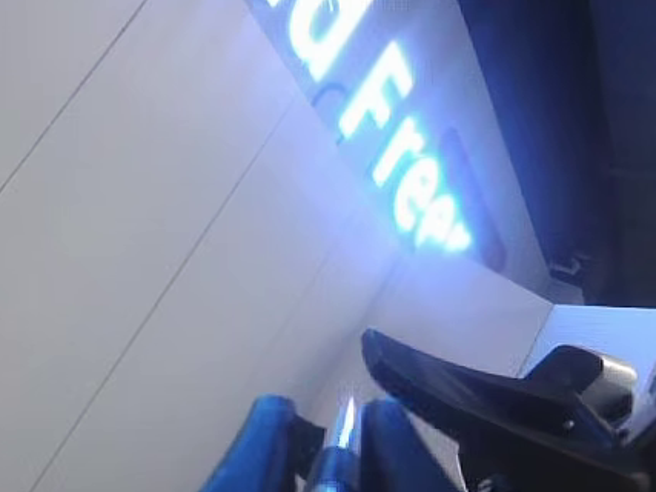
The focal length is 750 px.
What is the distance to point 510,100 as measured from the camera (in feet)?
8.598

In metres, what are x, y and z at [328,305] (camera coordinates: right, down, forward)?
(0.000, 0.125, 1.590)

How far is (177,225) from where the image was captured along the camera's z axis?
1235mm

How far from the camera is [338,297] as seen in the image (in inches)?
63.36

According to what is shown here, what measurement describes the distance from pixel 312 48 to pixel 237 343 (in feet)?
2.647

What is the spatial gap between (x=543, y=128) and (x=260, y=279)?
1.765 metres

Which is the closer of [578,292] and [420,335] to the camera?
[420,335]

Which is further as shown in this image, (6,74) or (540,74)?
(540,74)

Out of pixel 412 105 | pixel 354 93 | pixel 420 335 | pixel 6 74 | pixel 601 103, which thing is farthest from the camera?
pixel 601 103

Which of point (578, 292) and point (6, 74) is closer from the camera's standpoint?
point (6, 74)

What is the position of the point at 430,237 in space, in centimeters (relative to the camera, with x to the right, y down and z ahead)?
(33.6, -2.7, 247.3)

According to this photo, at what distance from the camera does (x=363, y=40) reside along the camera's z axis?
1987 mm

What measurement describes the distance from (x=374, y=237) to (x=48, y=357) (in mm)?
764

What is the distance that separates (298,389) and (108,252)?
59.3cm

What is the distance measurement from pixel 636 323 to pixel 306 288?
0.636m

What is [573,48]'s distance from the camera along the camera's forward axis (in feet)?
9.247

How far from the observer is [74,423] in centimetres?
120.0

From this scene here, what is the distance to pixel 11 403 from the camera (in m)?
1.112

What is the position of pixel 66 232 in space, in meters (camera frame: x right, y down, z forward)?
(-0.378, -0.019, 1.091)

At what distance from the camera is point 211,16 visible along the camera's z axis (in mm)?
1183

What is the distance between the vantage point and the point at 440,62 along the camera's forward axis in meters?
2.271

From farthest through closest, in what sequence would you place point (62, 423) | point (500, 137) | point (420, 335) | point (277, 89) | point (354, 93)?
point (500, 137) → point (354, 93) → point (420, 335) → point (277, 89) → point (62, 423)

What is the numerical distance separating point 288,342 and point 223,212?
0.347 meters
